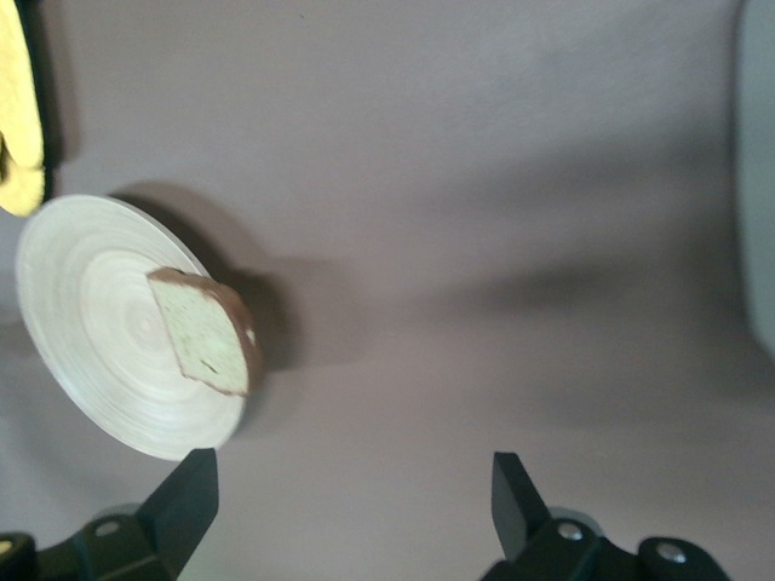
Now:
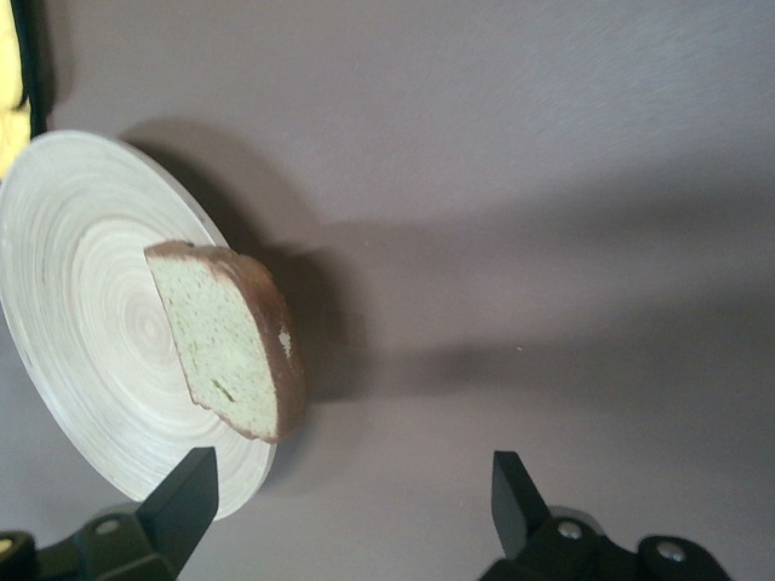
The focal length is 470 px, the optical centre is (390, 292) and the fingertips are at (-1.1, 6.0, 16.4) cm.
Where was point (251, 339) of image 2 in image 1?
[230, 335]
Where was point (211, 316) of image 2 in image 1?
[201, 321]
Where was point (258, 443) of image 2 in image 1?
[234, 398]
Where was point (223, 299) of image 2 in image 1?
[211, 311]
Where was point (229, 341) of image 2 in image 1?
[215, 336]
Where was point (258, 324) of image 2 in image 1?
[234, 327]
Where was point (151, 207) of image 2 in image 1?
[149, 244]
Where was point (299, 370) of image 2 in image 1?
[260, 352]
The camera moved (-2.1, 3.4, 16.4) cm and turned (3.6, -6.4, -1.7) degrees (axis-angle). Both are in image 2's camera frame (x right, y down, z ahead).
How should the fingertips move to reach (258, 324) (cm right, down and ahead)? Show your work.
In image 1: (234, 327)
Lens distortion: small
Corrected for the turn = (234, 327) rotated by (-3.6, 6.4, 1.7) degrees = (288, 352)
Shift in x = 288 - 258 = 30 px
Pixels from centre = 288 - 390 = -102 px
Depth = (focal length * move right - pixels from centre * move ahead) / shift = (470 * (-2.1) - (-102) * 16.4) / 30 = (-987 - (-1672.8)) / 30 = 685.8 / 30 = 22.9 cm
Right of the camera = (x - centre x) * depth / focal length = (258 - 390) * 22.9 / 470 = -6.4 cm
Down from the camera = (y - centre y) * depth / focal length = (324 - 292) * 22.9 / 470 = 1.6 cm
From the fingertips = (right, down, depth) - fingertips = (-6.4, 1.6, 22.9) - (-1.1, 6.0, 16.4) = (-5.3, -4.4, 6.5) cm
Is that point where the fingertips would close? no
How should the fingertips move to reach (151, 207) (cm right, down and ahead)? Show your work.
In image 1: (149, 244)
Lens distortion: small
Corrected for the turn = (149, 244) rotated by (-3.6, 6.4, 1.7) degrees = (214, 269)
Shift in x = 214 - 151 = 63 px
Pixels from centre = 214 - 390 = -176 px
Depth = (focal length * move right - pixels from centre * move ahead) / shift = (470 * (-2.1) - (-176) * 16.4) / 63 = (-987 - (-2886.4)) / 63 = 1899.4 / 63 = 30.1 cm
Right of the camera = (x - centre x) * depth / focal length = (151 - 390) * 30.1 / 470 = -15.3 cm
Down from the camera = (y - centre y) * depth / focal length = (207 - 292) * 30.1 / 470 = -5.4 cm
From the fingertips = (right, down, depth) - fingertips = (-15.3, -5.4, 30.1) - (-1.1, 6.0, 16.4) = (-14.2, -11.4, 13.7) cm
Is that point where the fingertips would close? no
